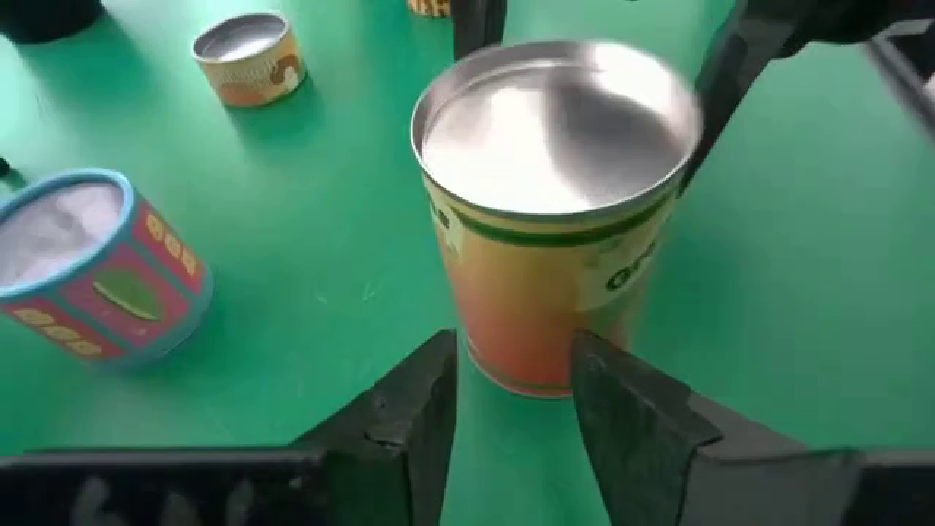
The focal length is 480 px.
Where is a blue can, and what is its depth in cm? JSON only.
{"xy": [88, 278], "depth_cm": 16.2}
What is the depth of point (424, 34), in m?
0.353
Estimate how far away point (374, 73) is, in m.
0.325
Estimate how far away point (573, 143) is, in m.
0.107
